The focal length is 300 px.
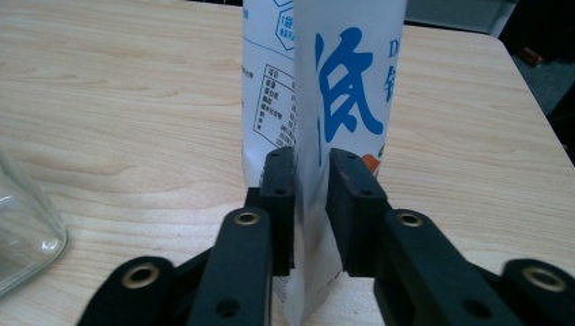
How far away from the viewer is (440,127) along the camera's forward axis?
253mm

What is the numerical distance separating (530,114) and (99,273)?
1.176 feet

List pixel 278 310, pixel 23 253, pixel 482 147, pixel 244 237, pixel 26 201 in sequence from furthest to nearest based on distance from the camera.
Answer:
pixel 482 147 → pixel 26 201 → pixel 23 253 → pixel 278 310 → pixel 244 237

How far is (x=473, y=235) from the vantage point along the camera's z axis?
7.15 inches

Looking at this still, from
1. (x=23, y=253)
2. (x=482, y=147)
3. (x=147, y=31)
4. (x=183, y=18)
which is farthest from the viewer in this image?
(x=183, y=18)

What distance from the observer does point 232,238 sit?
0.209ft

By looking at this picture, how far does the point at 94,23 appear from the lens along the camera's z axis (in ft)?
1.293

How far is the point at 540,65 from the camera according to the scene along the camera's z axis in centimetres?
154.6

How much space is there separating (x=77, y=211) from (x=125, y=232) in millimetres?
40

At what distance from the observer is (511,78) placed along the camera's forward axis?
31.0 centimetres

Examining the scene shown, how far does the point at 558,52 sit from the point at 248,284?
6.733 ft

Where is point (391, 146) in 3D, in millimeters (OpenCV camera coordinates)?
(84, -13, 236)

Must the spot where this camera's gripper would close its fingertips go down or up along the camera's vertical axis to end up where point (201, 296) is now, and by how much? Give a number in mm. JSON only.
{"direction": "down", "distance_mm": 16}

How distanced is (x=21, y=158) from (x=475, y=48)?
1.545ft

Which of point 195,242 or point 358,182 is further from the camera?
point 195,242

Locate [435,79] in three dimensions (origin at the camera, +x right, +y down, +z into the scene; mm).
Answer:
(156, -87, 307)

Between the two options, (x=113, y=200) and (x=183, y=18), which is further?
(x=183, y=18)

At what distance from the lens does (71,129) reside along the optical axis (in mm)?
246

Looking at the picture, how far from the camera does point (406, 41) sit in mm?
367

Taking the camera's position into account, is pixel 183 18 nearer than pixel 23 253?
No

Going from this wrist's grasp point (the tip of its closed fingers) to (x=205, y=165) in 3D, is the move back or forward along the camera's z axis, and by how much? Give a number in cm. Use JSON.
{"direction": "forward", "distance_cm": 10.7}

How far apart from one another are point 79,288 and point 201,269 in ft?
0.449

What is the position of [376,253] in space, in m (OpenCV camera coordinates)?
(0.023, 0.024, 0.077)

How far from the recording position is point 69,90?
0.936 ft

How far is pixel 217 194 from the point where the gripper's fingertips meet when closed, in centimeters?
10.6

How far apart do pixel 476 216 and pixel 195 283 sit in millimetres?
192

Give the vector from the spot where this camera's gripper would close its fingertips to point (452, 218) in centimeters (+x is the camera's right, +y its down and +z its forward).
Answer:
(9.9, 2.9, 7.8)
